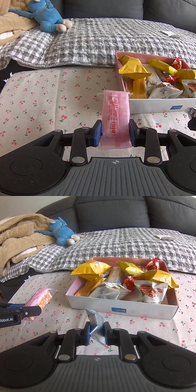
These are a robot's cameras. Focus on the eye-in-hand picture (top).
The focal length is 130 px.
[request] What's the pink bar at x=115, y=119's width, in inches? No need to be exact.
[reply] The pink bar at x=115, y=119 has a width of 1 in.
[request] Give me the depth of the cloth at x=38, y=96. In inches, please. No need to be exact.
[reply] Seen from the camera, the cloth at x=38, y=96 lies at a depth of 11 in.
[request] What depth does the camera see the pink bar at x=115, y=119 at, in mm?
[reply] The distance from the camera to the pink bar at x=115, y=119 is 133 mm.
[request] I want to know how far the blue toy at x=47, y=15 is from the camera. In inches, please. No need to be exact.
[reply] The blue toy at x=47, y=15 sits 20 in from the camera.
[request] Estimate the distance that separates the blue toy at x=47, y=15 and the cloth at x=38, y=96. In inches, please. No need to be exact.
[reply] The actual distance between the blue toy at x=47, y=15 and the cloth at x=38, y=96 is close to 19 in.
